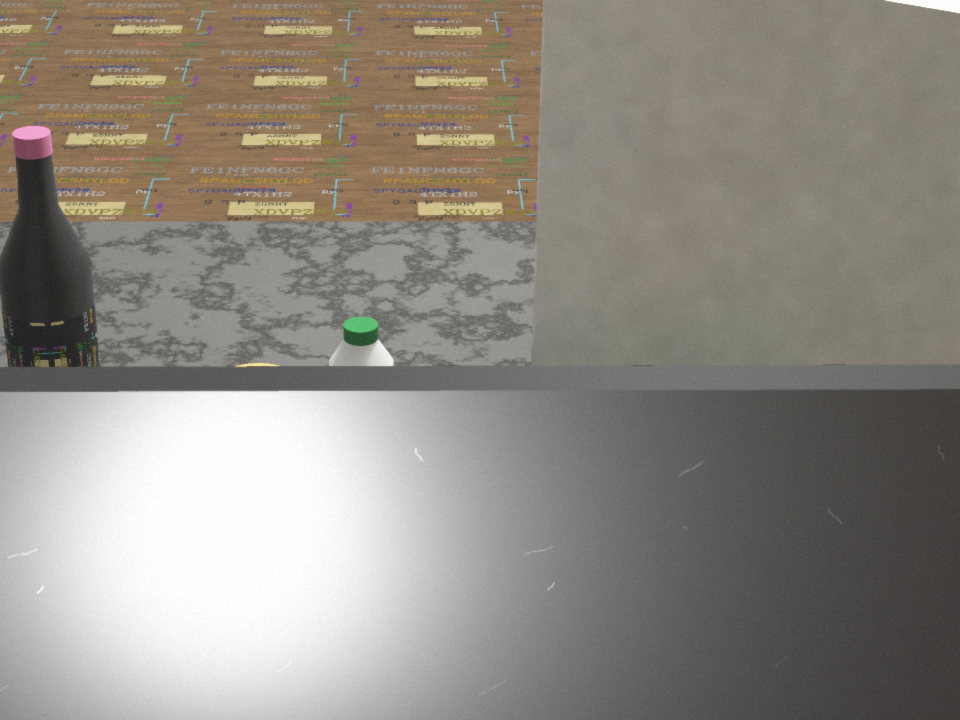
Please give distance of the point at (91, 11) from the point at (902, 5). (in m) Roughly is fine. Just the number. 4.1
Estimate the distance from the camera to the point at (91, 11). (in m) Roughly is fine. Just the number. 5.1
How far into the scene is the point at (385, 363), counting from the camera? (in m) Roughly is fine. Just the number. 1.6
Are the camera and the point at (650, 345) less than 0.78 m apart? no
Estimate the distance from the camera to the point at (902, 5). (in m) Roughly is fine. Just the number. 1.4
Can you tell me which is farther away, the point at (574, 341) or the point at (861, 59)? point at (574, 341)
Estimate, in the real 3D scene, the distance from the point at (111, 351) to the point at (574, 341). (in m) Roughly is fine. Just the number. 0.5
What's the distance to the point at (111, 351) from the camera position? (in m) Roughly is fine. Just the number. 1.8
